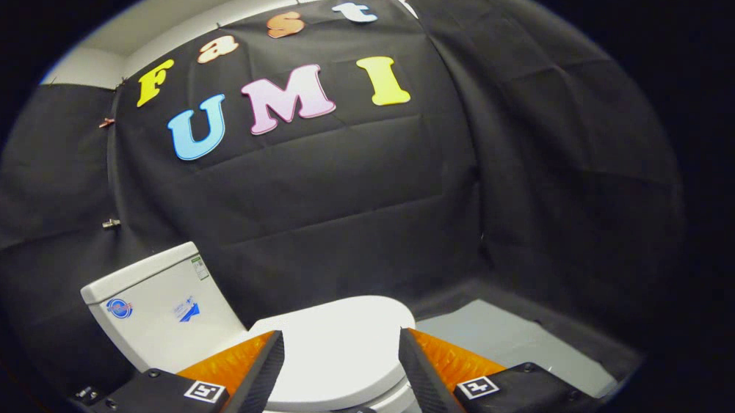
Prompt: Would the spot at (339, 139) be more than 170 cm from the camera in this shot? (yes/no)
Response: No.

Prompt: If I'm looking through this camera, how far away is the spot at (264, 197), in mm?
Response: 898 mm.

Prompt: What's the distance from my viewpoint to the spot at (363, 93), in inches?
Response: 35.0 in.

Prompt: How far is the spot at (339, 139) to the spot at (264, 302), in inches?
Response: 35.9 in.

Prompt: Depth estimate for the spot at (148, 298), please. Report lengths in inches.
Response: 11.3 in.

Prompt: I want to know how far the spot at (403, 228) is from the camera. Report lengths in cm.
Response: 99.5 cm.

